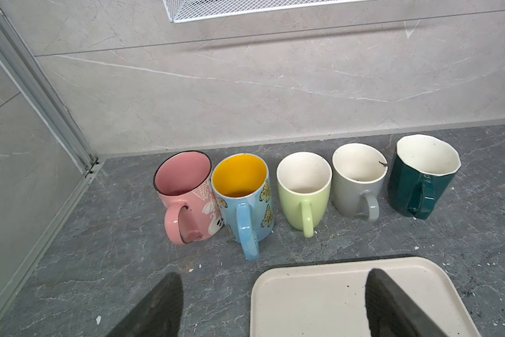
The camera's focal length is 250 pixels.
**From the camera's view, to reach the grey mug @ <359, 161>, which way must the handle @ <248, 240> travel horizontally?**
right

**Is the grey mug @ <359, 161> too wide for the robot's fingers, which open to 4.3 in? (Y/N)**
N

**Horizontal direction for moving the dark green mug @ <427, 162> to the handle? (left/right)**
left

